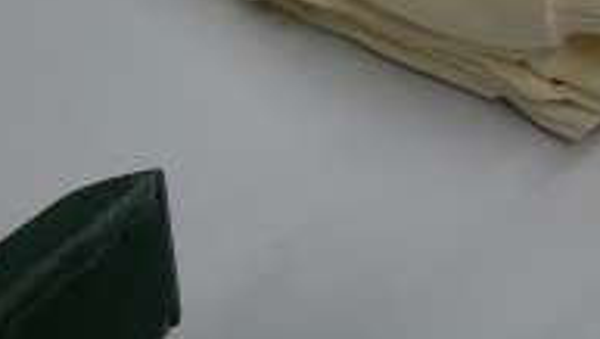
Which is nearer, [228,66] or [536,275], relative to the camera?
[536,275]

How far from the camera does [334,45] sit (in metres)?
0.272

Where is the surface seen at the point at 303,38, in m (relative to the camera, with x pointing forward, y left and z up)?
(0.275, -0.002, 0.052)

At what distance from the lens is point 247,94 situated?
0.839 ft

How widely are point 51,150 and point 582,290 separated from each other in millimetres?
177

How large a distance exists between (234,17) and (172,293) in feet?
0.689

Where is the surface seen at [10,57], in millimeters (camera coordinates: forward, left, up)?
(278, 105, 42)

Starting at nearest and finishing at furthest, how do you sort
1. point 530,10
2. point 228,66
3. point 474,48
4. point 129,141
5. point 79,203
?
point 79,203 < point 530,10 < point 474,48 < point 129,141 < point 228,66

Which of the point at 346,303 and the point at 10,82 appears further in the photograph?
the point at 10,82

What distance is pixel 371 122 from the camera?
24.2 cm

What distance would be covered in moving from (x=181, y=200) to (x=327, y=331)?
67 mm

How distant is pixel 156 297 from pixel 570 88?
0.166 m

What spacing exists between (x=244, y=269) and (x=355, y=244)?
0.033 m

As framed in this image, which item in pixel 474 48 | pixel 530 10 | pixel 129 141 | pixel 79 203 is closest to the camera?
pixel 79 203

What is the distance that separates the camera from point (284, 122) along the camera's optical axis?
24.4 cm

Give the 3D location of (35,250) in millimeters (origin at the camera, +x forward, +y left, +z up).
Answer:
(74, 25, -8)

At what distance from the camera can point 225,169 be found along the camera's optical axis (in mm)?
231

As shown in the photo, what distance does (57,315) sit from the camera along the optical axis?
0.071m

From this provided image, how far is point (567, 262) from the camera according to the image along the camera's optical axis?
19.4 centimetres

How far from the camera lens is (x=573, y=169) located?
21.9 cm

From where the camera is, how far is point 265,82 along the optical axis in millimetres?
259

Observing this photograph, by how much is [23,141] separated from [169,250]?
172 mm

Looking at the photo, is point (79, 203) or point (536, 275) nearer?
point (79, 203)
